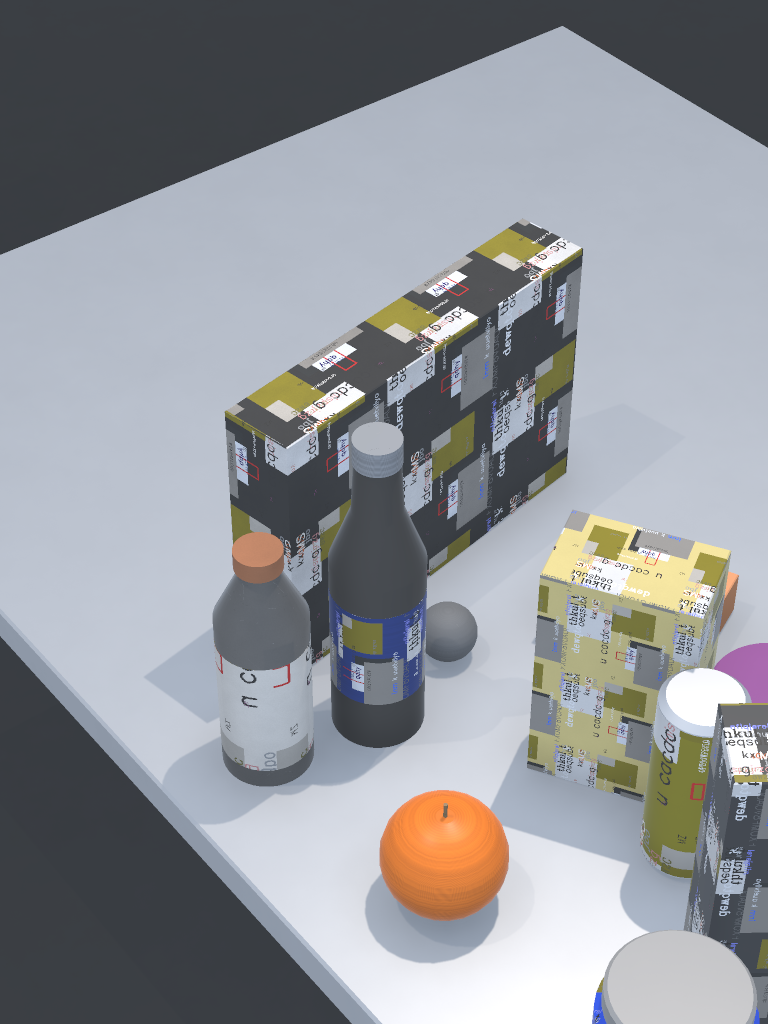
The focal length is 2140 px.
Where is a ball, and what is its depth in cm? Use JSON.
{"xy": [449, 631], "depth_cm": 139.0}
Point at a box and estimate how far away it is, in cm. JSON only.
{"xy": [616, 645], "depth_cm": 124.8}
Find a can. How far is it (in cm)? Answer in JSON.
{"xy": [682, 765], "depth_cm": 121.5}
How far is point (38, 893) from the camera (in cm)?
210.0
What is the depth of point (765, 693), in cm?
139.1
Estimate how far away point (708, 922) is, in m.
1.125
